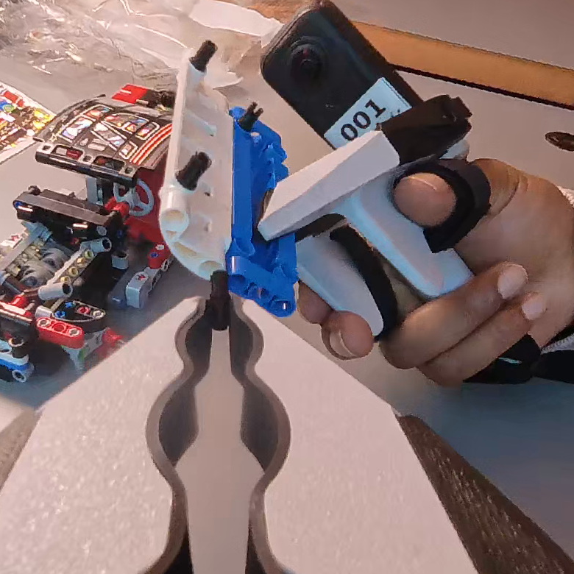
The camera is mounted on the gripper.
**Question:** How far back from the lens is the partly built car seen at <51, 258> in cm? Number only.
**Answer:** 29.5

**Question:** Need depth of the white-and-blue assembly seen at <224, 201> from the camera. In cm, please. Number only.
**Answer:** 17.5

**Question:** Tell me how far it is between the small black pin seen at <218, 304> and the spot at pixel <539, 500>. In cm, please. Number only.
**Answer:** 20.9

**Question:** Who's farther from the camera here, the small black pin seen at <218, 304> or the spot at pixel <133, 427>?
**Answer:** small black pin seen at <218, 304>

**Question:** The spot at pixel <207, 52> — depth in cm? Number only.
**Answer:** 19.5

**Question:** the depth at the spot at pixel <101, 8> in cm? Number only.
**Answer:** 51.6

